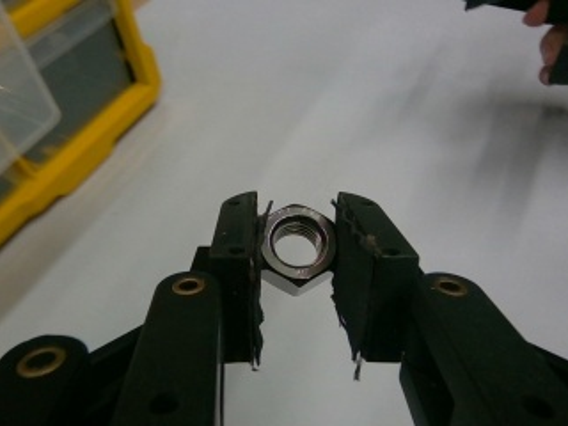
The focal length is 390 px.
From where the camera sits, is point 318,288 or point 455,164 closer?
point 318,288

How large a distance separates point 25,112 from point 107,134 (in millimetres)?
150

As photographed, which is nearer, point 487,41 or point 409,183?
point 409,183

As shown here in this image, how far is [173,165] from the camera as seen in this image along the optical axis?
11.89 inches

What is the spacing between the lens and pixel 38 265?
0.251m

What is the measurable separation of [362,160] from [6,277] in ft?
0.877

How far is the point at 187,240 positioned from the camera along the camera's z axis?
0.263 metres

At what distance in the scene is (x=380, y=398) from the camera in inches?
8.21

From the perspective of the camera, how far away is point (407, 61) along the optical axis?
37.5cm

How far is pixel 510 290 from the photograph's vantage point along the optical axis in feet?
0.802

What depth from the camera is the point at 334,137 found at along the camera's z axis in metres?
0.319

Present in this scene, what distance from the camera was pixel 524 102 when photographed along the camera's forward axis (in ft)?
1.121

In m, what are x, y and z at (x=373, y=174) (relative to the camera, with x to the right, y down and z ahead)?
(0.067, -0.029, 0.296)

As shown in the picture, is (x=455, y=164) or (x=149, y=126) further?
(x=149, y=126)

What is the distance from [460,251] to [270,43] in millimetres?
274

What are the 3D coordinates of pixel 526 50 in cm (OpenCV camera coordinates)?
(23.2, -15.6, 38.2)

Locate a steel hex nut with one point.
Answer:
(297, 245)

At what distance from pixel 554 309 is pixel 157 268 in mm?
246
